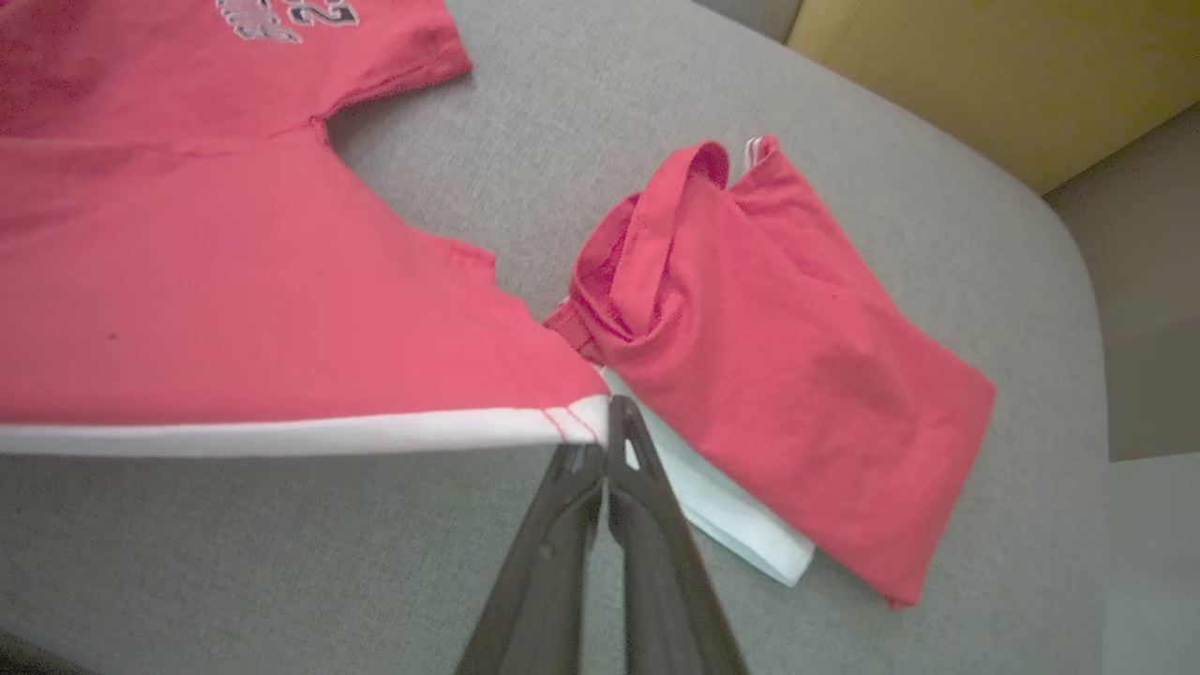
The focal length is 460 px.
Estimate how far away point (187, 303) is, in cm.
16.7
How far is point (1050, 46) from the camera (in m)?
0.343
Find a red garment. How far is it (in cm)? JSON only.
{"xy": [727, 306], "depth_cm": 19.2}
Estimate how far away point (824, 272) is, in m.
0.227
